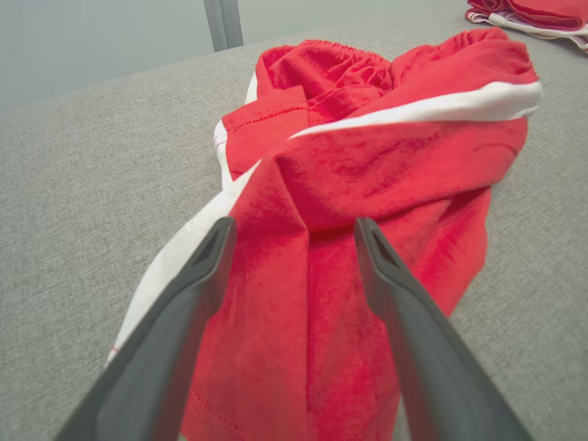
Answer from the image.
(1) Kindly provide the distance between the red cloth located at column 383, row 154 and the point at column 163, row 327. In mm, please. Just the number.
Solution: 108
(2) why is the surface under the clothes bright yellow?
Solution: it's actually grey
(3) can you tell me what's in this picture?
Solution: a crumpled red garment with white stripes lies on a grey surface in front of two dark gripper fingers, with more red and white fabric in the far corner.
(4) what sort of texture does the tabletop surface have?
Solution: it has a fine, speckled, fabric-like texture.
